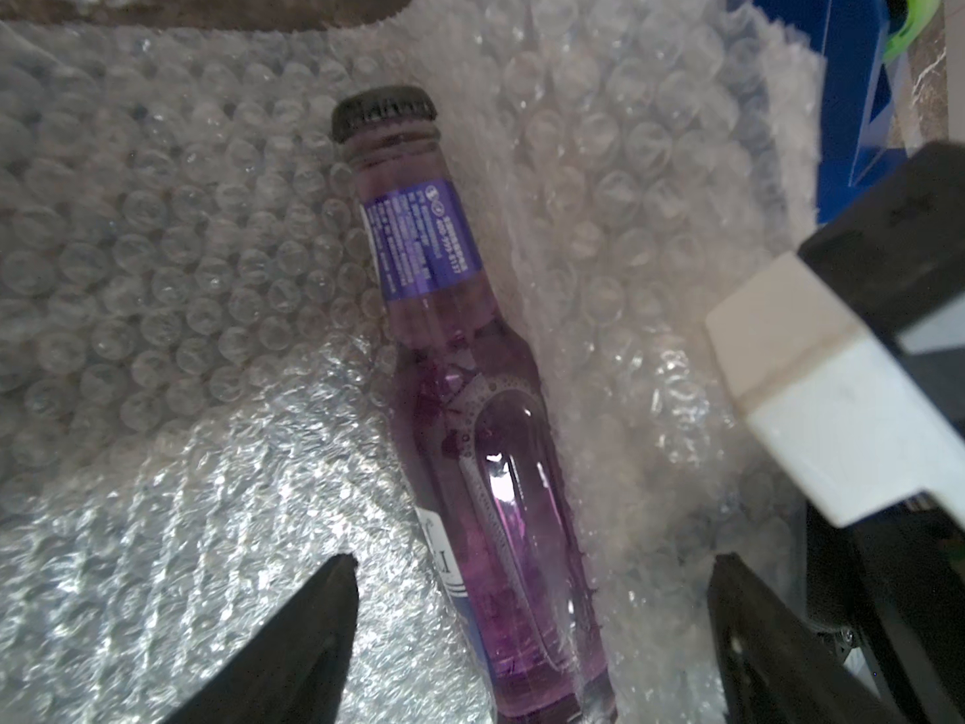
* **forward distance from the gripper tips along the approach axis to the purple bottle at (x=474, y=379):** 3 centimeters
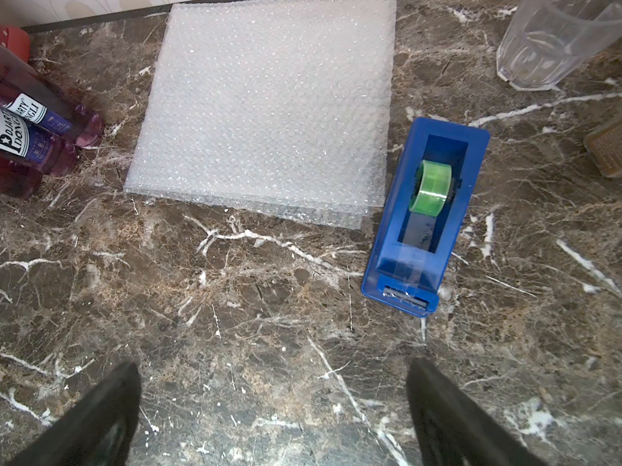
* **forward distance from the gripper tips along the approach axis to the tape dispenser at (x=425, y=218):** 15 centimeters
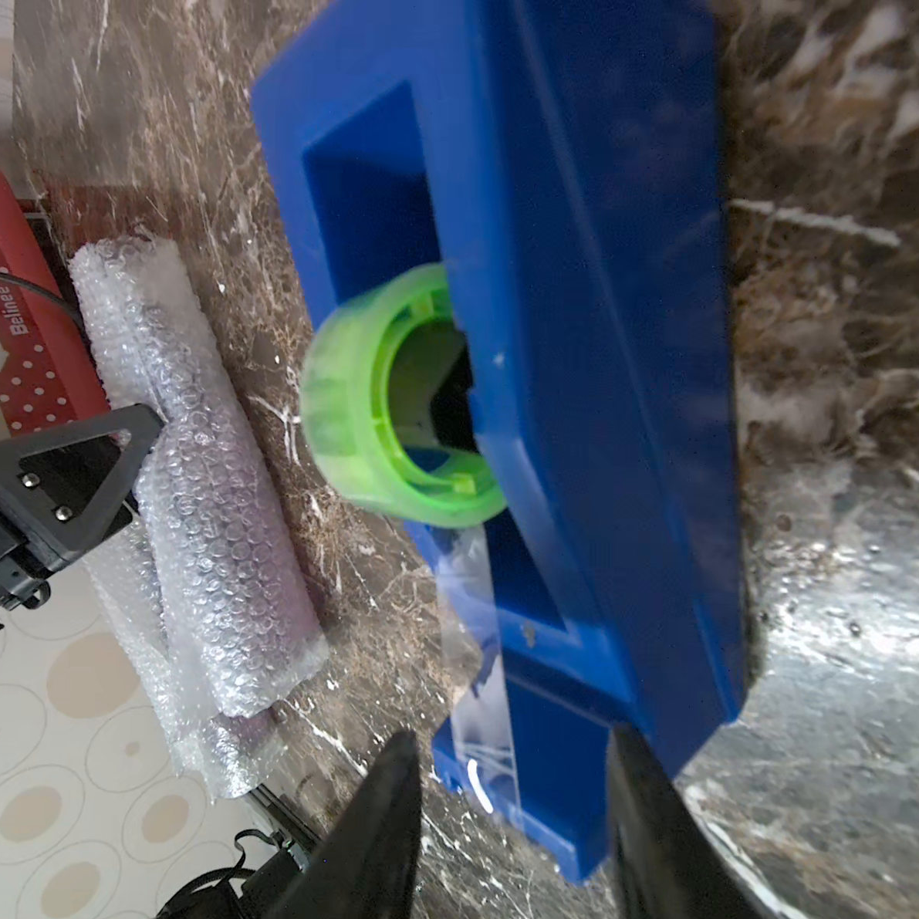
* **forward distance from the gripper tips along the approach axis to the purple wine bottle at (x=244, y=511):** 19 centimeters
